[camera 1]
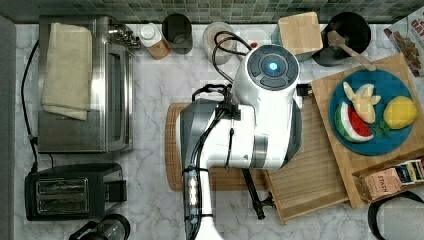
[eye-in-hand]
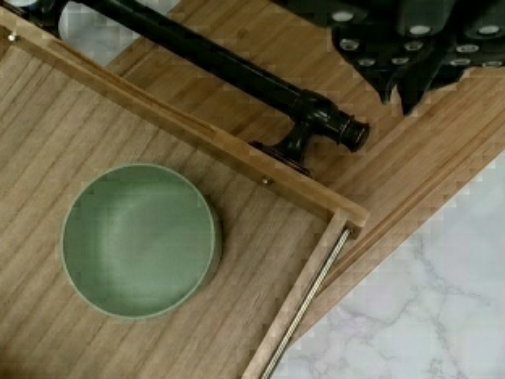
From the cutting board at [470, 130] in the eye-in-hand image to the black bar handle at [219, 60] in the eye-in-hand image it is 22 cm.
